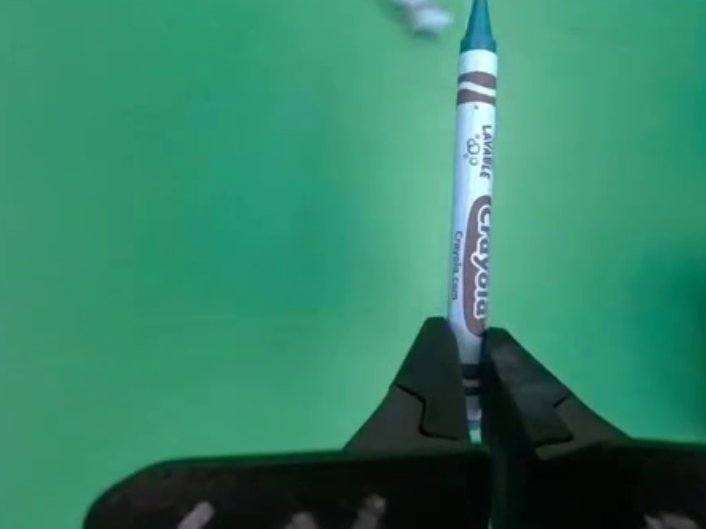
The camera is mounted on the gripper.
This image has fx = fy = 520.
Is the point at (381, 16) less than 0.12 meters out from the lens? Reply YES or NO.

NO

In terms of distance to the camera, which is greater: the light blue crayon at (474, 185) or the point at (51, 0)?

The point at (51, 0).

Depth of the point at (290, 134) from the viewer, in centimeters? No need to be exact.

I'd say 19 centimeters.

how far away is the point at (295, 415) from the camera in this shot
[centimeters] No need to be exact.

It's 20 centimeters away.

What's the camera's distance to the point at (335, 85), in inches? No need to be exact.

8 inches or so.

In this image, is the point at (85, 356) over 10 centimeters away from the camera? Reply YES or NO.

YES

